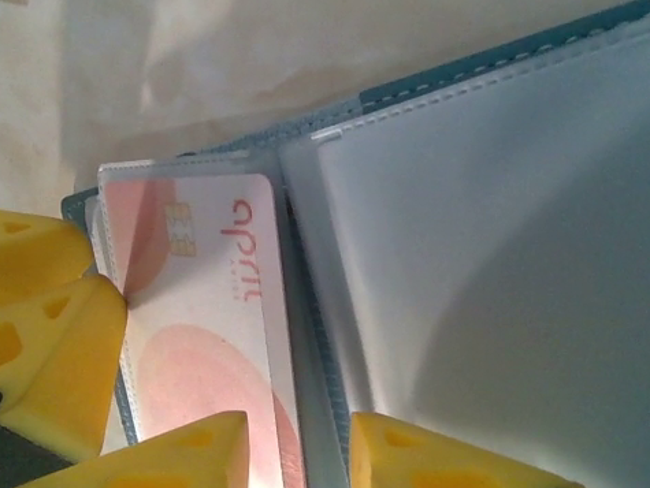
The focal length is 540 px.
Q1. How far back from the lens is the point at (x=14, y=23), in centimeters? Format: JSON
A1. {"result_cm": 14.1}

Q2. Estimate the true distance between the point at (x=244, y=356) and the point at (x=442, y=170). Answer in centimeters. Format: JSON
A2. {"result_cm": 5.3}

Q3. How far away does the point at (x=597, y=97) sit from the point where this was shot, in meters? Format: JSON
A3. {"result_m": 0.070}

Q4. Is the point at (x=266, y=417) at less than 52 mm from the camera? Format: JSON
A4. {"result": false}

